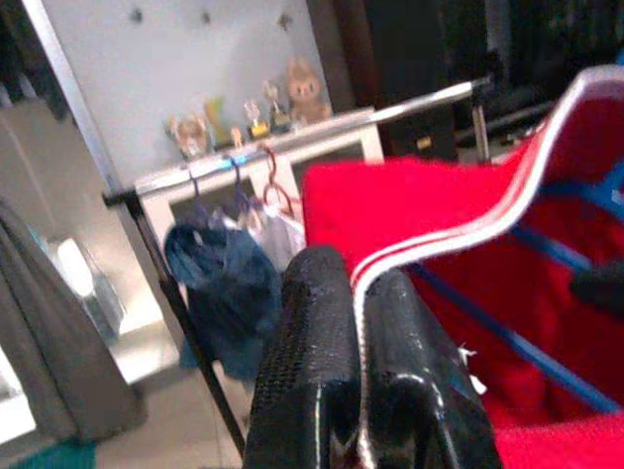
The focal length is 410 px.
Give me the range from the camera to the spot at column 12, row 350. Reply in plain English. Depth: 118.7 cm.
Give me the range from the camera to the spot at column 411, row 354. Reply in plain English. Depth: 6.1 cm.
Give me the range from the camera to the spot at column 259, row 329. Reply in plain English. Depth: 73.8 cm.
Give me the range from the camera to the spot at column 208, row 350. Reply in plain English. Depth: 85.2 cm.
